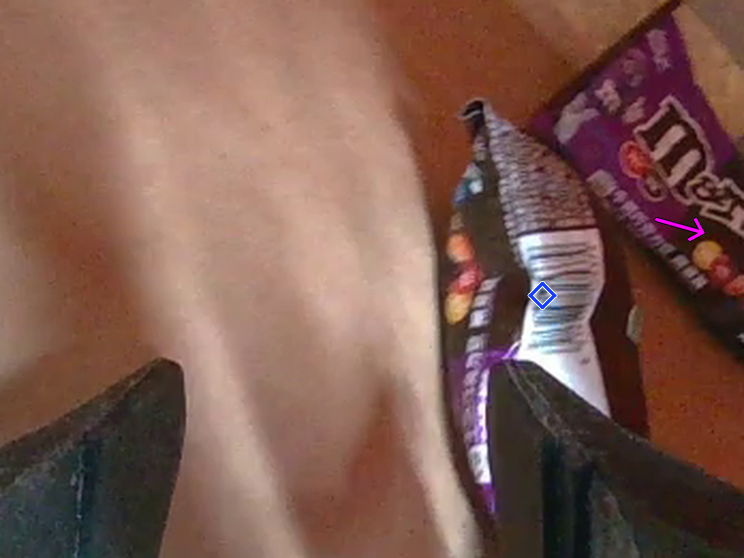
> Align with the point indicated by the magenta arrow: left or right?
Right
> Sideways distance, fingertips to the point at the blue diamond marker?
0.045 meters to the right
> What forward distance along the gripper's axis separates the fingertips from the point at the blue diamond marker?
0.036 meters
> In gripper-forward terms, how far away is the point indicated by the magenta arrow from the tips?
0.093 meters
